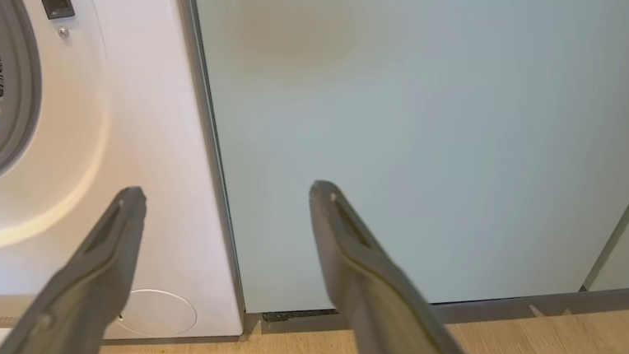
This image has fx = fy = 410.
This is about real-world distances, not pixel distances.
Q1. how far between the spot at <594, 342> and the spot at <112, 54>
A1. 66.8 centimetres

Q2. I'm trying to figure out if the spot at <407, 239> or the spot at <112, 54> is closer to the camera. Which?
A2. The spot at <112, 54>

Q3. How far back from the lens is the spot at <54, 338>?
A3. 6.0 centimetres

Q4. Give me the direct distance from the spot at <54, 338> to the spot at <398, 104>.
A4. 31.9 centimetres

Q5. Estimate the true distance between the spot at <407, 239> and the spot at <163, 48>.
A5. 31.2 centimetres

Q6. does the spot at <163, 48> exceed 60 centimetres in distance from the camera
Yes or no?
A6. No

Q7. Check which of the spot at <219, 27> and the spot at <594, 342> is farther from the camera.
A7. The spot at <594, 342>

